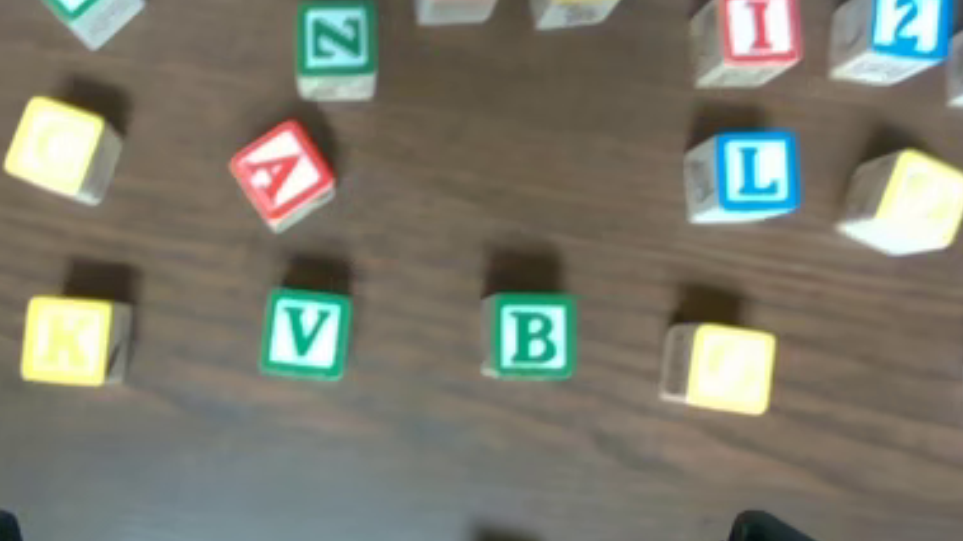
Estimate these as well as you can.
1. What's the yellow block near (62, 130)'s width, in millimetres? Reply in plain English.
Edge to edge, the yellow block near (62, 130) spans 29 millimetres.
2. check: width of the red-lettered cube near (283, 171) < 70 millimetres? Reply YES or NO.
YES
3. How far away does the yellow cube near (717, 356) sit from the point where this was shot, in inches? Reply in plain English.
The distance from the camera to the yellow cube near (717, 356) is 11.9 inches.
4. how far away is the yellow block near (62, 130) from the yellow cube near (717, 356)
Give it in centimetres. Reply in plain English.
The real-world distance between the yellow cube near (717, 356) and the yellow block near (62, 130) is approximately 25.6 centimetres.
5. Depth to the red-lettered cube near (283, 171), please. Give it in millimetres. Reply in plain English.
In this image, the depth of the red-lettered cube near (283, 171) is roughly 306 millimetres.
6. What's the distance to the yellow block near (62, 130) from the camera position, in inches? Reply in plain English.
The depth of the yellow block near (62, 130) is 12.0 inches.
